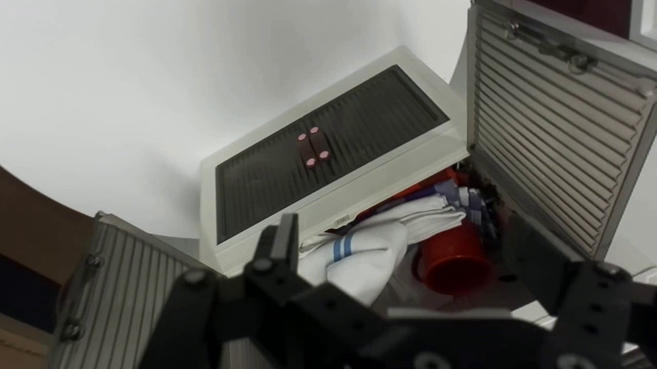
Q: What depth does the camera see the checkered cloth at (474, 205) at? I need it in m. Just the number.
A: 0.518
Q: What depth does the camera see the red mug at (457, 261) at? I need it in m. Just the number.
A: 0.517
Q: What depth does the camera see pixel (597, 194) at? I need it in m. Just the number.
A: 0.299
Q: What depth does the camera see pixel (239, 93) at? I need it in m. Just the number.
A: 0.689
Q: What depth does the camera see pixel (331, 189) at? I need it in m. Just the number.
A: 0.545
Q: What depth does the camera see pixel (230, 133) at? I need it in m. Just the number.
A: 0.744
